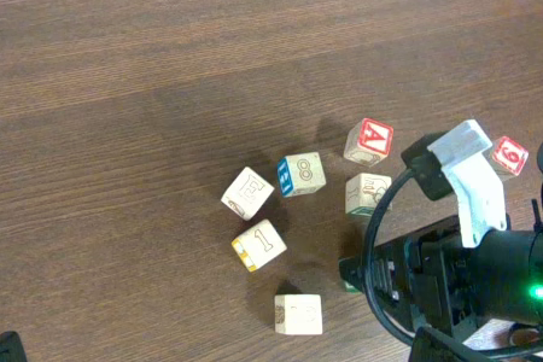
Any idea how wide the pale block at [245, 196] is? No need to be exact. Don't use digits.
Three centimetres

